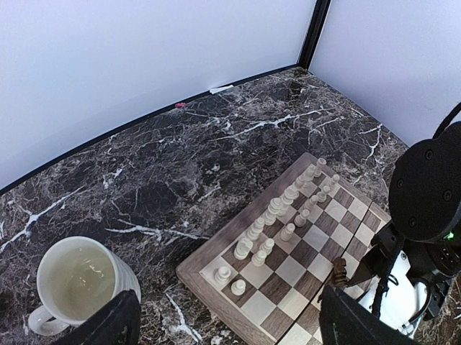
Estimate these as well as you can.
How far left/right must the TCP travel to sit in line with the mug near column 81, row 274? Probably 7.0 in left.
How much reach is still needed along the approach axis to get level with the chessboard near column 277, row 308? Roughly 4.1 in ahead of the tips.
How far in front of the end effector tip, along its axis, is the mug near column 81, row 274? About 4.5 in along the axis.
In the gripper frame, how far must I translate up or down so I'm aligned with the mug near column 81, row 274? It's 5.0 in down in the gripper's frame.
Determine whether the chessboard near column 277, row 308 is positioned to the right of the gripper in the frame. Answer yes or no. yes
